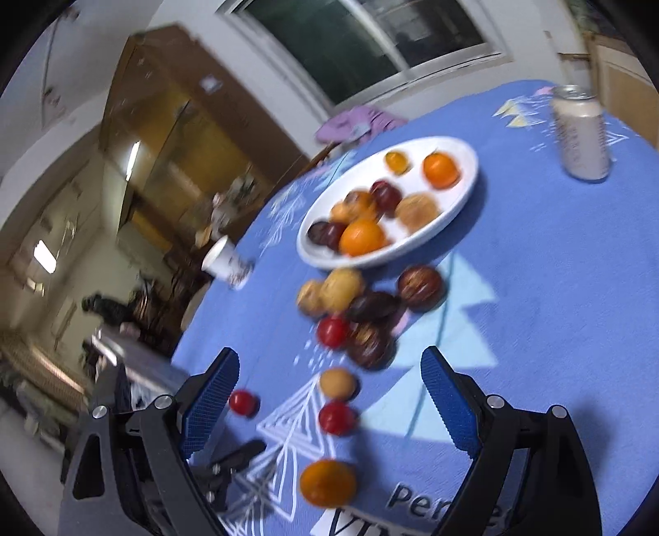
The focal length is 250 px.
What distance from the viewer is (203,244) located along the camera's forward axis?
5.266ft

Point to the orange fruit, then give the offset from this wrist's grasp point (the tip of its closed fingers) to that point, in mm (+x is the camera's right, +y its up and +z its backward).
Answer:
[328,483], offset (-3, -88, 9)

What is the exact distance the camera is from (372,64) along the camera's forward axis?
1029 mm

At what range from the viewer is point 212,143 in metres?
1.152

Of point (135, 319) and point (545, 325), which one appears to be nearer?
point (545, 325)

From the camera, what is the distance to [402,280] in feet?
0.672

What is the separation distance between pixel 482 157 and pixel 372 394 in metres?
0.320

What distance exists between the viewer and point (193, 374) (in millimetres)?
379

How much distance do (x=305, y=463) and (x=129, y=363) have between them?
1.099 ft

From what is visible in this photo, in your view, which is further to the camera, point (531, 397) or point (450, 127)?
point (450, 127)

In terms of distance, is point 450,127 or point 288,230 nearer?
point 450,127

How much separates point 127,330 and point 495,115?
143.42 inches

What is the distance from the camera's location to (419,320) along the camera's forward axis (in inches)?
7.77

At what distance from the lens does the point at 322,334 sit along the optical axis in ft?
0.728

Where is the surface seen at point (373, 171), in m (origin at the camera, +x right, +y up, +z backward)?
(0.070, 0.181, -0.388)

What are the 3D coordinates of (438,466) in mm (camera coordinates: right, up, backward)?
(65, -113, -114)

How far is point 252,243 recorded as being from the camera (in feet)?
1.967

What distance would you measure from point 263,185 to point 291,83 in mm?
659
